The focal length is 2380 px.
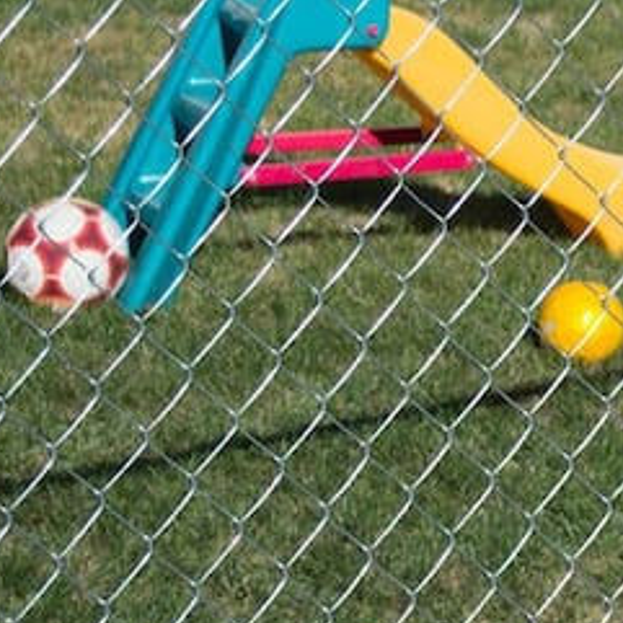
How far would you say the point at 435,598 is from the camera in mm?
3903

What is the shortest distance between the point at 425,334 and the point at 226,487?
814 millimetres

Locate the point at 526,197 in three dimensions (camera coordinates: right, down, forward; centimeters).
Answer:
(52, -27, 573)

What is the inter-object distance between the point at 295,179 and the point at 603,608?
202 cm

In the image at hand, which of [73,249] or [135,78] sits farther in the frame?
[135,78]

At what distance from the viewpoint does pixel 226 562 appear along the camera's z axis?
4022 mm

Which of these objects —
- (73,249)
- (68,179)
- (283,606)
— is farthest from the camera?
(68,179)

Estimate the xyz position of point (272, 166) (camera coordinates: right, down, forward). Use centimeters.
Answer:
(-9, -33, 543)

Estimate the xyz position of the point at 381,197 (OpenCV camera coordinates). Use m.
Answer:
(0.18, -0.29, 6.03)

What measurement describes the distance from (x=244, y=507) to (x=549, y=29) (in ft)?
11.5

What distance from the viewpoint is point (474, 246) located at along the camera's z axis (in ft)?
18.2

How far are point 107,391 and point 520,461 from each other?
87 cm

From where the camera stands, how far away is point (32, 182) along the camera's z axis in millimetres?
6069

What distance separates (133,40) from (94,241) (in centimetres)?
243

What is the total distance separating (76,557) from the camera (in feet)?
13.4

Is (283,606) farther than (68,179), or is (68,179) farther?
(68,179)

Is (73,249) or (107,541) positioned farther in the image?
(73,249)

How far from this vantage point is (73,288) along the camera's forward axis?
5127 millimetres

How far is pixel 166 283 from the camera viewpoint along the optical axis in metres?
5.17

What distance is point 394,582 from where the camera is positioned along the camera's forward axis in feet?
12.6

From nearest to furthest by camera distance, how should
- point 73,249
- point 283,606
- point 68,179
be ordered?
point 283,606
point 73,249
point 68,179

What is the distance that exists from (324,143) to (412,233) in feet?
1.09

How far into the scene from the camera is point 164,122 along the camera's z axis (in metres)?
5.33
